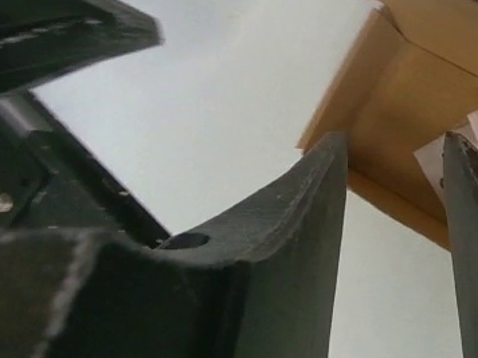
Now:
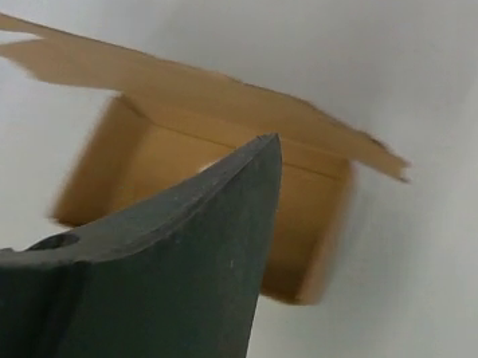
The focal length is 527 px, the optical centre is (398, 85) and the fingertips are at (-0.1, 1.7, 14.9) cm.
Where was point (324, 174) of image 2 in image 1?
out of view
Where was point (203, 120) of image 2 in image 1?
out of view
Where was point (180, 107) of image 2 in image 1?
[462, 39]
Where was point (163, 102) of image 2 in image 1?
[435, 27]
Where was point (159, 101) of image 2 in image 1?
[431, 25]
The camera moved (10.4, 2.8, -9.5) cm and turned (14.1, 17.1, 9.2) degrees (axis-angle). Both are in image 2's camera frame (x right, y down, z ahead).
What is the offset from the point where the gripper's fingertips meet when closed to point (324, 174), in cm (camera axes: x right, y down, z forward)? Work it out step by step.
Same point in image 1: out of view, so can't triangulate
Estimated depth ≈ 39.3 cm
Right of the camera = (x − centre x) × depth ÷ focal length = (324 − 398) × 39.3 ÷ 527 = -5.5 cm
Down from the camera = (y − centre y) × depth ÷ focal length = (174 − 85) × 39.3 ÷ 527 = 6.6 cm
From the fingertips = (right, down, depth) − fingertips = (-5.5, 6.6, 39.3) − (-0.1, 1.7, 14.9) = (-5.4, 4.9, 24.4) cm
Would the fingertips close on that exact spot? no
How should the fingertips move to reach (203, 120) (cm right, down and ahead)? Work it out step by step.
Same point in image 1: out of view, so can't triangulate
Estimated depth ≈ 37.7 cm
Right of the camera = (x − centre x) × depth ÷ focal length = (203 − 398) × 37.7 ÷ 527 = -13.9 cm
Down from the camera = (y − centre y) × depth ÷ focal length = (120 − 85) × 37.7 ÷ 527 = 2.5 cm
From the fingertips = (right, down, depth) − fingertips = (-13.9, 2.5, 37.7) − (-0.1, 1.7, 14.9) = (-13.8, 0.8, 22.8) cm
Would the fingertips close on that exact spot? no
